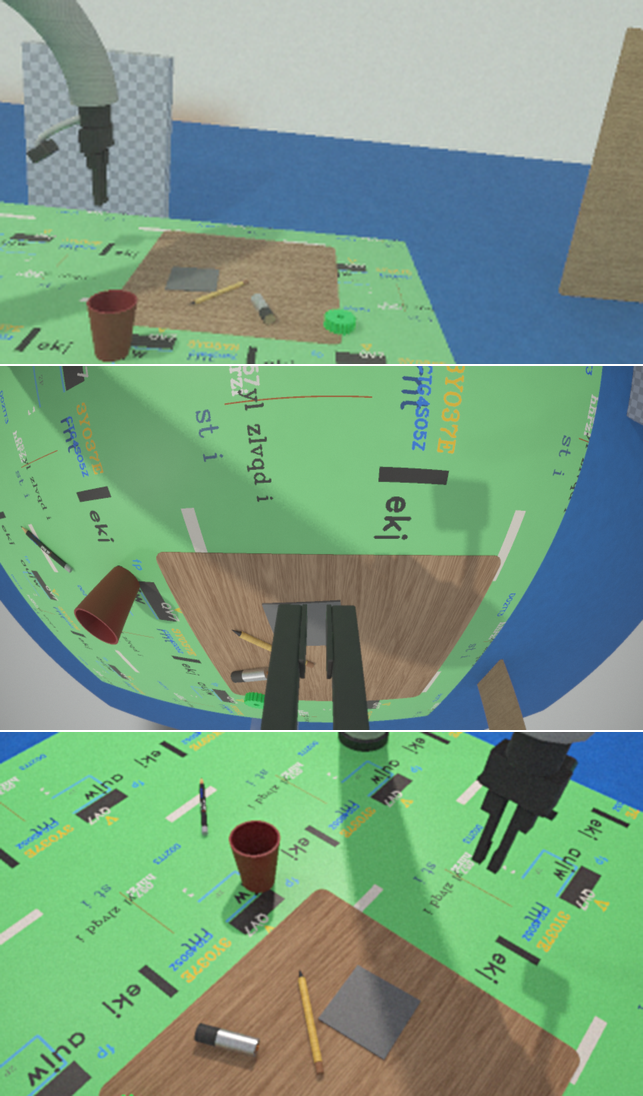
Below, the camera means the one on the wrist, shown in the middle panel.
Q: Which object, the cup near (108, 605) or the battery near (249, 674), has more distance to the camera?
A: battery
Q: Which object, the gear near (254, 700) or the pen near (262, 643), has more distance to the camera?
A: gear
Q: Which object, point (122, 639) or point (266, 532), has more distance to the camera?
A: point (122, 639)
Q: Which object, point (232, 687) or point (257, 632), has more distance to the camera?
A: point (232, 687)
